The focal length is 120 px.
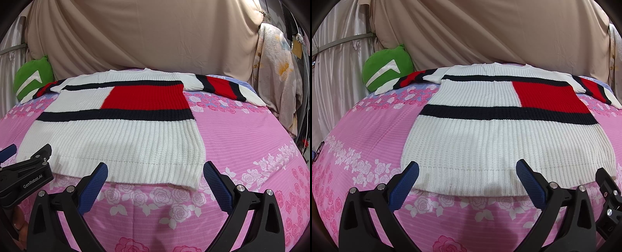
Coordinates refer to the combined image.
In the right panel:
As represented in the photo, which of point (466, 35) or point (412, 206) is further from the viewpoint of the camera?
point (466, 35)

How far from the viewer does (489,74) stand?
0.392 metres

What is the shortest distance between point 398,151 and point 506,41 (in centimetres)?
56.3

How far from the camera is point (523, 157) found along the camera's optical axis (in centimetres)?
14.3

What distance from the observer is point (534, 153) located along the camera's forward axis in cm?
14.6

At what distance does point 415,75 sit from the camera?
0.449 meters

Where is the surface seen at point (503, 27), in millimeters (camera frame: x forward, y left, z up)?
(358, -158, 415)

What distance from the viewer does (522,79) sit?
35.2 centimetres

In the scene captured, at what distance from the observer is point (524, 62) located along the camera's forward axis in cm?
46.7

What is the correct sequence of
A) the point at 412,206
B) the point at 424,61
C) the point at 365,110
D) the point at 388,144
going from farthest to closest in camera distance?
the point at 424,61, the point at 365,110, the point at 388,144, the point at 412,206

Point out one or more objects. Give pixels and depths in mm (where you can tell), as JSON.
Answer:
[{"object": "knit sweater", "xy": [486, 139], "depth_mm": 177}, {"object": "beige curtain", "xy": [486, 29], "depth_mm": 389}, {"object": "green cushion", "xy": [388, 67], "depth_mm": 519}, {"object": "pink floral bedspread", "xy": [360, 136]}]

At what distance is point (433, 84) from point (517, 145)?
34.1 cm

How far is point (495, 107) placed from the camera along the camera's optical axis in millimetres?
239

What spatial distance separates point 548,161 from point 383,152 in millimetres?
278

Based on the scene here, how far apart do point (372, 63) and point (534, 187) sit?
2.762 feet

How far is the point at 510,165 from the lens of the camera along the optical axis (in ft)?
0.453

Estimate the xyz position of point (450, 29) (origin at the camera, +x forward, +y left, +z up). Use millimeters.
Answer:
(426, 76, 460)

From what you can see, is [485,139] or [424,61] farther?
[424,61]
